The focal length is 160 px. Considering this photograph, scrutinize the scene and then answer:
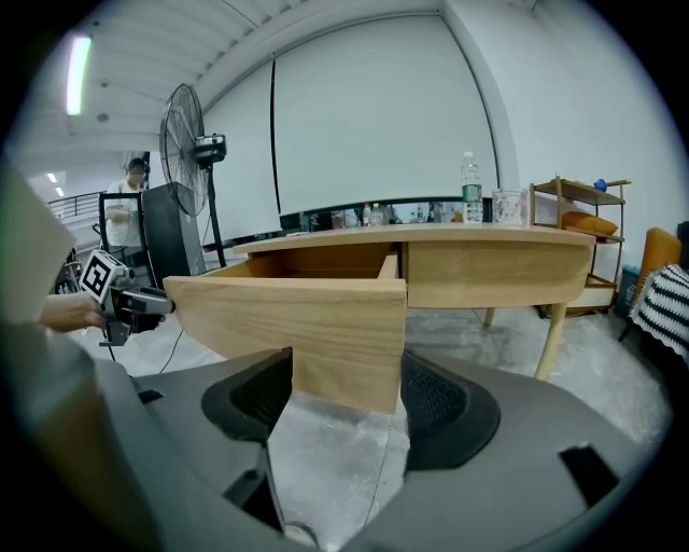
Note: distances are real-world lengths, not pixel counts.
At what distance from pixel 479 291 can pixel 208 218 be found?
2662mm

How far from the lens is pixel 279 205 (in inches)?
53.36

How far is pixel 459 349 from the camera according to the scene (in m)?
0.526

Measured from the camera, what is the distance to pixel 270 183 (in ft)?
4.329

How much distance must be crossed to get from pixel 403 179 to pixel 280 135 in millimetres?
1146

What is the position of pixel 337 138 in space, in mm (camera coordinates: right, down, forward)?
(-49, -1025, 1027)

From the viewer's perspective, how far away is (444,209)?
1.017m

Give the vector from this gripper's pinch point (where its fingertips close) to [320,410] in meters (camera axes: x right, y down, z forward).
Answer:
(-0.060, 0.334, 0.276)

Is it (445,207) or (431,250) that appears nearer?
(431,250)

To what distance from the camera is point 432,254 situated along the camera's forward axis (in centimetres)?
23.6

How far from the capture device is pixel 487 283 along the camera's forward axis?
216 mm

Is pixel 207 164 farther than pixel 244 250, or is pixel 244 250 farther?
pixel 207 164

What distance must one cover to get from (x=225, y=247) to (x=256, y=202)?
889 mm

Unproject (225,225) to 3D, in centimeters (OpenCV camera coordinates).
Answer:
(-142.4, -57.8, 167.0)

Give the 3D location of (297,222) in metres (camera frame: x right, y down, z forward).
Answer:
(-0.405, -0.448, 1.362)

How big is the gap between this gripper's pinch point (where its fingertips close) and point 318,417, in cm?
43.3

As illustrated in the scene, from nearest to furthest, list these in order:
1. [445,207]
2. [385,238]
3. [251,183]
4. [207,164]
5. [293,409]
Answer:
1. [385,238]
2. [293,409]
3. [207,164]
4. [445,207]
5. [251,183]

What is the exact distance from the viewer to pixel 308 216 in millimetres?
1316

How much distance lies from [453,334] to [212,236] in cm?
267.8

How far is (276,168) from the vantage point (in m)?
1.254

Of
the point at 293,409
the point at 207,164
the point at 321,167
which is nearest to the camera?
the point at 293,409

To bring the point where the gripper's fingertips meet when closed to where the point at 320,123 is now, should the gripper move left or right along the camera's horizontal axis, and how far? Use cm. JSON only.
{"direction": "left", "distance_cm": 18.1}

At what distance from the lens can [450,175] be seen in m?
0.879

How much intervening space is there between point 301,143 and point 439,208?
1200 millimetres

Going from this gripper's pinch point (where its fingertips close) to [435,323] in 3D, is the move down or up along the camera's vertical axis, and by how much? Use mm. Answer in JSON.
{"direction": "down", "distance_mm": 186}

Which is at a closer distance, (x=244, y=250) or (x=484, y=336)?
(x=244, y=250)

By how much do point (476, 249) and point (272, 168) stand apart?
1.637 metres
